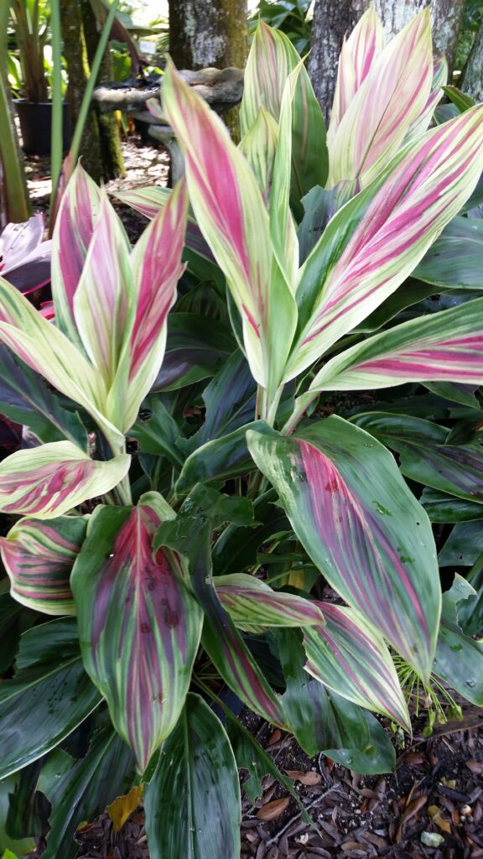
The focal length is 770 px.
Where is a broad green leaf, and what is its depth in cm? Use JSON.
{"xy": [235, 228], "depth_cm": 81.5}
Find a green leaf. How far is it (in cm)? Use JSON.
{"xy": [358, 529], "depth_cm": 75.8}
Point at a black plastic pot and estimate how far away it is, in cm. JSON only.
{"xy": [39, 127], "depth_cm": 420.9}
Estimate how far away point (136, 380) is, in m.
0.901
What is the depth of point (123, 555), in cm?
88.0
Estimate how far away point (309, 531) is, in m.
0.738
